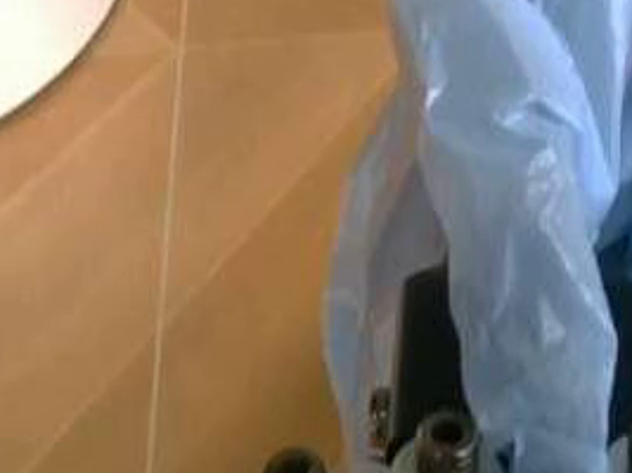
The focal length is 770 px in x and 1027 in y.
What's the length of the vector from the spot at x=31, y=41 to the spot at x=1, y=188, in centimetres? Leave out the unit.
8.2
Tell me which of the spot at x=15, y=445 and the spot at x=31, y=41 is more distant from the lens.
spot at x=31, y=41
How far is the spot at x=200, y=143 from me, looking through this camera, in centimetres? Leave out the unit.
59.7
